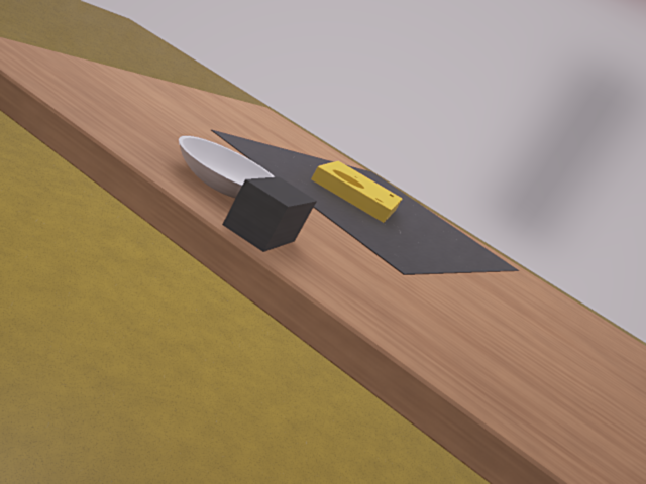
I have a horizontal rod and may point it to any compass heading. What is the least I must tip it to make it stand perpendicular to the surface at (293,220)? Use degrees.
0
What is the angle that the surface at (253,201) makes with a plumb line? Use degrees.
0
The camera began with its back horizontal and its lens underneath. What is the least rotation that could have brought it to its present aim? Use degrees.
74
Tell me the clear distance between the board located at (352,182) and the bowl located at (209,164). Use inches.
6.2
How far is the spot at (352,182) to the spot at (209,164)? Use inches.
10.0
